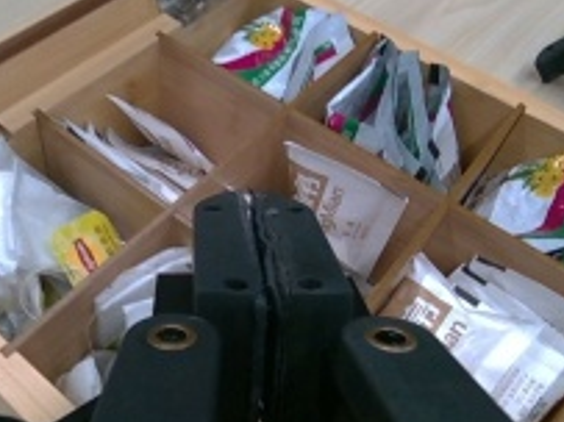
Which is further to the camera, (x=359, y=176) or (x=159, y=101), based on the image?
(x=159, y=101)

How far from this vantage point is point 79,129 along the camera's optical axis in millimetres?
222

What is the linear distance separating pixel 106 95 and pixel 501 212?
167mm

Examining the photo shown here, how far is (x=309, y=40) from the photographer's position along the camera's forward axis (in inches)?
10.84

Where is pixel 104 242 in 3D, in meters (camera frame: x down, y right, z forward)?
(0.012, -0.065, 0.213)

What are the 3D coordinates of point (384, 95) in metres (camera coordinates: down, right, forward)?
(-0.048, 0.042, 0.262)

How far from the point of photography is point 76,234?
0.668ft

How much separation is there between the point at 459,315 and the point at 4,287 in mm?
152

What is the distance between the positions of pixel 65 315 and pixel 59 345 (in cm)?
1.1

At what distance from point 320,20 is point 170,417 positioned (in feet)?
0.805

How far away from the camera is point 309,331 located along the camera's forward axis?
8.3 cm

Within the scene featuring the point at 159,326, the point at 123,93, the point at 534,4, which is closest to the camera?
the point at 159,326

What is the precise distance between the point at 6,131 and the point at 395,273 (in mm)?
149

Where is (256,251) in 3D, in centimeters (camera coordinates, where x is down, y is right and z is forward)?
(0.6, -0.4, 9.7)

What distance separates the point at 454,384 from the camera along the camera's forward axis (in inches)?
2.65

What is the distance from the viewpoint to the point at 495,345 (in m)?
0.217

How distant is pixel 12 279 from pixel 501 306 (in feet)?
0.557

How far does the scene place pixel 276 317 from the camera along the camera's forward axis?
8.4cm

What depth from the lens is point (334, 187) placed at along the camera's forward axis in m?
0.238

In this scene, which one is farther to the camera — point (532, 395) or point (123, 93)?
point (123, 93)

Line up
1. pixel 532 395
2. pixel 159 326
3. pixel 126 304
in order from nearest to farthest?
pixel 159 326 < pixel 126 304 < pixel 532 395

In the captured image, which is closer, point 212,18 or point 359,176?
point 359,176

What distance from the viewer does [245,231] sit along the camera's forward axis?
10.2cm
